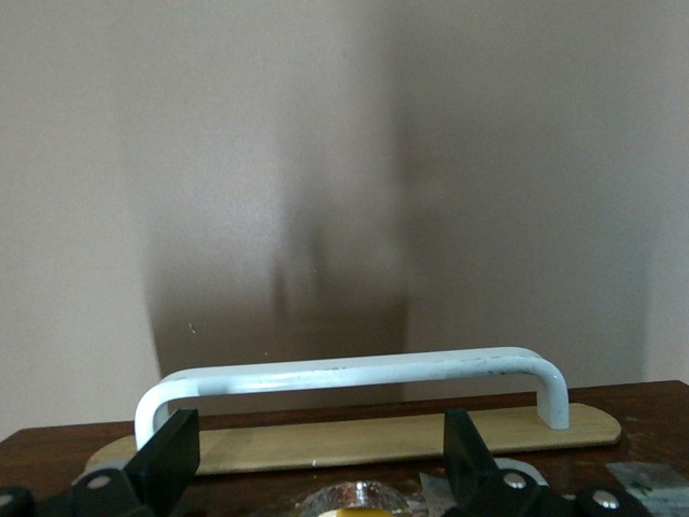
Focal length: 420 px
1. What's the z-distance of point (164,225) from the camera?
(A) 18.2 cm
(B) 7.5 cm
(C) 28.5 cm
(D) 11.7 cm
(C)
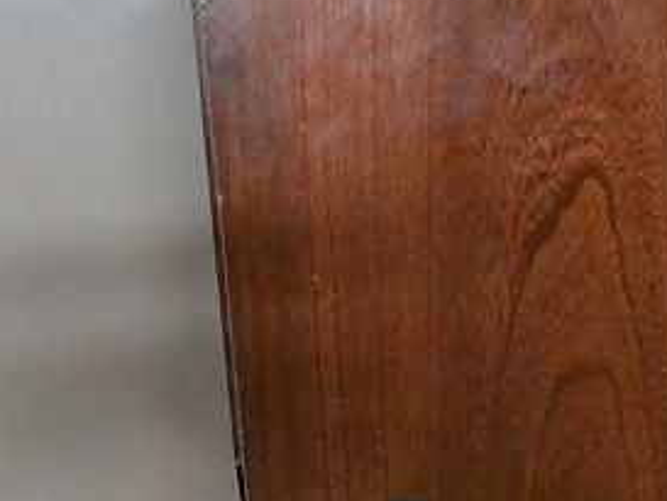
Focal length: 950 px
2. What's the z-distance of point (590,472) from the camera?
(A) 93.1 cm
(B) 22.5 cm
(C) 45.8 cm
(C)
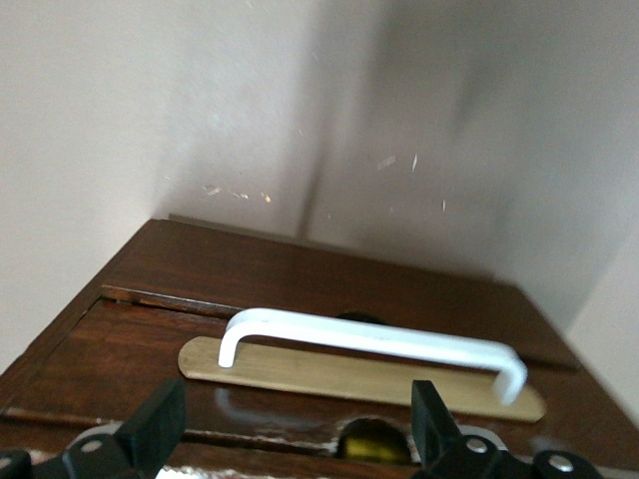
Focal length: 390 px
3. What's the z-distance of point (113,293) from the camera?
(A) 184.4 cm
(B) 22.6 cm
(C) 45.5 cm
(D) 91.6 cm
(B)
